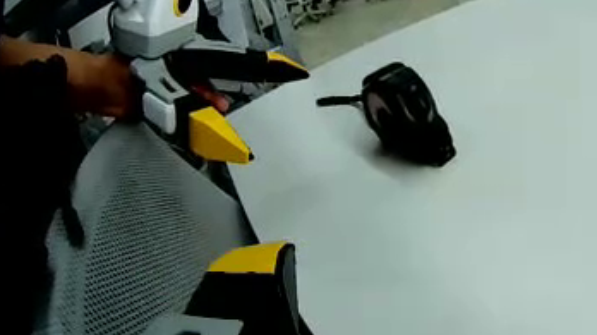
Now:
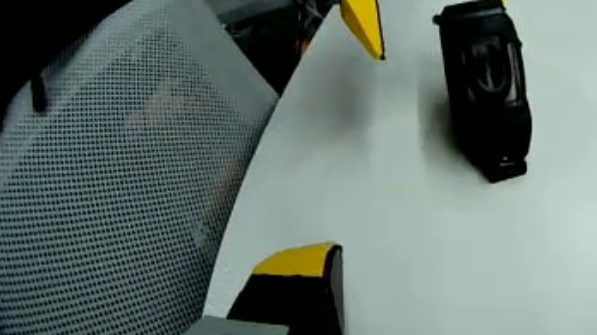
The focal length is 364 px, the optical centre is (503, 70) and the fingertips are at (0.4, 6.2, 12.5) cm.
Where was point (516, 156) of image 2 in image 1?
[448, 144]
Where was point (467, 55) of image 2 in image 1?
[390, 104]
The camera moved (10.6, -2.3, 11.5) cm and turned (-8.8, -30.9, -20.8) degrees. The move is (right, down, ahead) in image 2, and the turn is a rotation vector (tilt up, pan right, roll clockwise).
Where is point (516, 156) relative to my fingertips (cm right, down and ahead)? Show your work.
In image 1: (448, 144)
Lens distortion: small
Without the rotation = (448, 144) rotated by (8.8, 30.9, 20.8) degrees = (633, 101)
Parallax in x = 633 - 516 = 117 px
Pixels from centre = 633 - 503 = 130 px
Depth = (focal length · move right - pixels from centre · move ahead) / parallax = (364 · 10.6 - 130 · 11.5) / 117 = (3858.4 - 1495) / 117 = 2363.4 / 117 = 20.2 cm
Right of the camera = (x - centre x) · depth / focal length = (516 - 503) · 20.2 / 364 = 0.7 cm
Down from the camera = (y - centre y) · depth / focal length = (156 - 70) · 20.2 / 364 = 4.8 cm
Offset = (right, down, depth) - fingertips = (0.7, 4.8, 20.2) - (0.4, 6.2, 12.5) = (0.3, -1.4, 7.7) cm
Between the fingers? no
